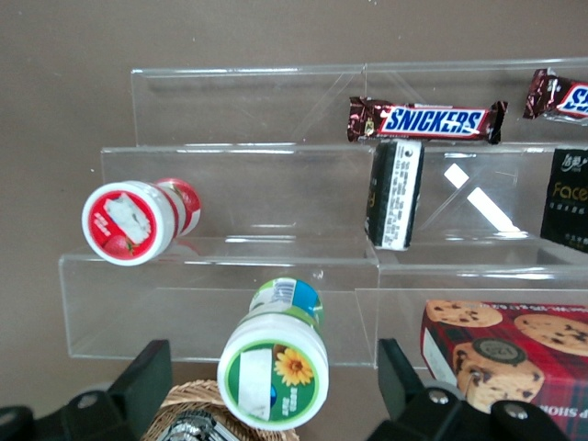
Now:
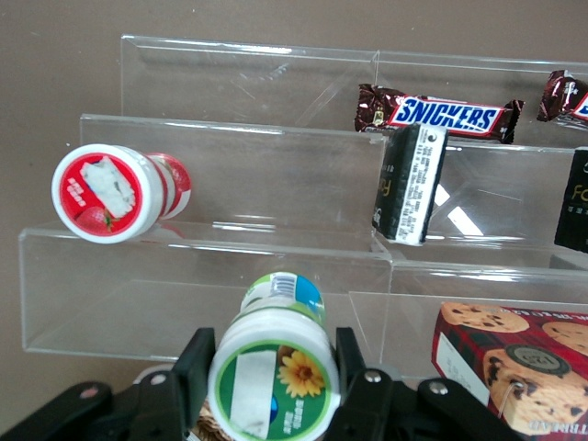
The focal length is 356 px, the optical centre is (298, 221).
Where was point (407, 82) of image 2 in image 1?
[396, 89]
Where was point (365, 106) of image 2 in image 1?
[356, 117]
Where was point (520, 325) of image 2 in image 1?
[493, 319]
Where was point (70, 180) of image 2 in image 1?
[96, 214]
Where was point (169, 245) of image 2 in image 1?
[184, 262]
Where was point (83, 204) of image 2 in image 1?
[108, 234]
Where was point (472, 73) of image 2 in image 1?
[460, 76]
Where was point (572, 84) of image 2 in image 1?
[555, 81]
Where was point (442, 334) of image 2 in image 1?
[426, 330]
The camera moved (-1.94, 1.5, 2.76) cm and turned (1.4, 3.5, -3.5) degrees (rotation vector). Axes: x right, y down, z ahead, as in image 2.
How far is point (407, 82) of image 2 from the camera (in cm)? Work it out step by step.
Same point in image 1: (396, 89)
Lens distortion: small
Corrected for the turn = (396, 89) rotated by (-1.4, -3.5, 3.5) degrees = (380, 106)
Disparity in x = 380 − 407 = -27 px
Pixels from centre = 380 − 298 = 82 px
Depth = (focal length × move right − pixels from centre × move ahead) ÷ disparity = (356 × (-1.94) − 82 × 2.76) ÷ (-27) = (-690.64 − 226.32) ÷ (-27) = -916.96 ÷ (-27) = 34.0 cm
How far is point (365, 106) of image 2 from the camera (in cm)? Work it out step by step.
Same point in image 1: (356, 117)
Lens distortion: small
Corrected for the turn = (356, 117) rotated by (-1.4, -3.5, 3.5) degrees = (339, 130)
Disparity in x = 339 − 365 = -26 px
Pixels from centre = 339 − 298 = 41 px
Depth = (focal length × move right − pixels from centre × move ahead) ÷ disparity = (356 × (-1.94) − 41 × 2.76) ÷ (-26) = (-690.64 − 113.16) ÷ (-26) = -803.8 ÷ (-26) = 30.9 cm
